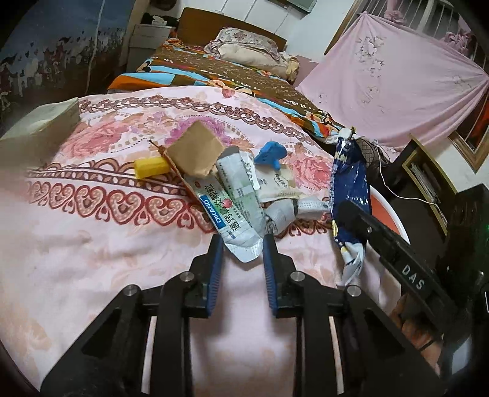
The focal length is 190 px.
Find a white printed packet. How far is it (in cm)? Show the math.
Pixel: (243, 242)
Opposite edges: (212, 222), (236, 205)
Size in pixels = √((236 − 212)² + (222 − 205)²) = 29 px
Physical size ≈ 2.0 cm
Distance from the camera = focal length × physical size / size in pixels = 190 × 2.0 / 29 = 13.1 cm
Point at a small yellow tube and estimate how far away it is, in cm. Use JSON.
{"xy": [152, 165], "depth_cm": 13.3}
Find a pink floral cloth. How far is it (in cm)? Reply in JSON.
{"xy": [90, 231], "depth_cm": 9.5}
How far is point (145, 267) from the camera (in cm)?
9.9
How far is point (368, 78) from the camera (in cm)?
100.6
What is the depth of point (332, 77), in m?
1.305
